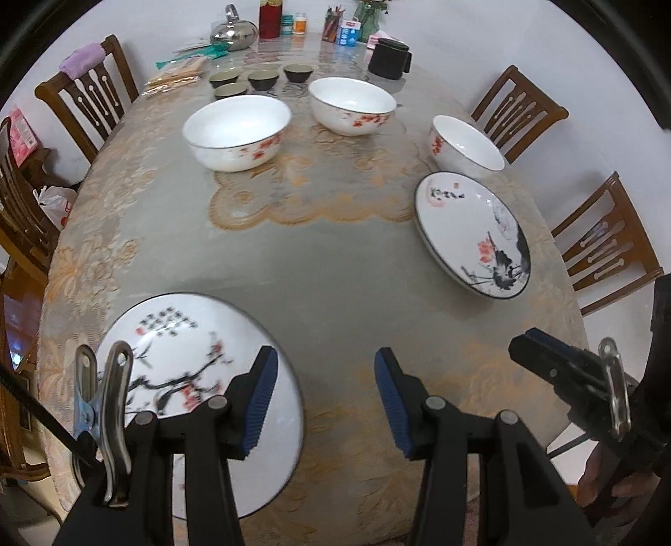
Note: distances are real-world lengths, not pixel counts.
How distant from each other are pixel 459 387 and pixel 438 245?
0.154 m

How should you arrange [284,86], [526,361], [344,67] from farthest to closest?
[344,67] > [284,86] > [526,361]

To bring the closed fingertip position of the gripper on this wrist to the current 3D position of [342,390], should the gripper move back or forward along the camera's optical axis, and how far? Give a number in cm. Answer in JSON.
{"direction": "forward", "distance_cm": 7.3}

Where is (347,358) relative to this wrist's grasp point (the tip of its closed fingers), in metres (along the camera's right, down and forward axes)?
(0.019, 0.027, 0.084)

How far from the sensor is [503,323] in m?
0.250

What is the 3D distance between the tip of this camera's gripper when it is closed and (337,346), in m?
0.089

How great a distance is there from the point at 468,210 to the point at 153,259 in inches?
15.24

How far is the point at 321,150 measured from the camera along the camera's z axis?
31.3 centimetres

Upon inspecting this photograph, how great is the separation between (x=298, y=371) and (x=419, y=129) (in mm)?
443

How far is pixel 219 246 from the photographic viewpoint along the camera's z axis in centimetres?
23.8

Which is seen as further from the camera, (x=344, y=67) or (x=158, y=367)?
(x=344, y=67)

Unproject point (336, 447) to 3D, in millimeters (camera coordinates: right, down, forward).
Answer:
(9, 133, 183)

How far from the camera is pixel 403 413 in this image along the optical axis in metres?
0.075

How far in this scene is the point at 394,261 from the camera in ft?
0.850

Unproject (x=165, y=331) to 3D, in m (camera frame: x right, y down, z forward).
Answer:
(-0.130, 0.036, 0.179)

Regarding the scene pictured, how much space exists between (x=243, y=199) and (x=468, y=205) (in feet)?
0.956

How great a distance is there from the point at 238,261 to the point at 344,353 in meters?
0.130

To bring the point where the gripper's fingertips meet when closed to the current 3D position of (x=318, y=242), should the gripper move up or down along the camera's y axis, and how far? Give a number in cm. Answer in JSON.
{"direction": "up", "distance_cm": 8.0}

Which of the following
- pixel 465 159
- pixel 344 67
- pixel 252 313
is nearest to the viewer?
pixel 252 313

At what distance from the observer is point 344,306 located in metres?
0.232

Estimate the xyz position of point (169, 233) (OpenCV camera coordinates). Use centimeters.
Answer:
(-16.8, -5.7, 23.7)

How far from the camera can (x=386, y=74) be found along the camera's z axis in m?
0.468

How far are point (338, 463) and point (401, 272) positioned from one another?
7.51 inches

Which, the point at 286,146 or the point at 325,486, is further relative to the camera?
the point at 286,146

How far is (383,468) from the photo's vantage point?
17.9 centimetres

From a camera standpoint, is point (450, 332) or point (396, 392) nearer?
point (396, 392)

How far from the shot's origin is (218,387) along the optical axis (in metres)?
0.174
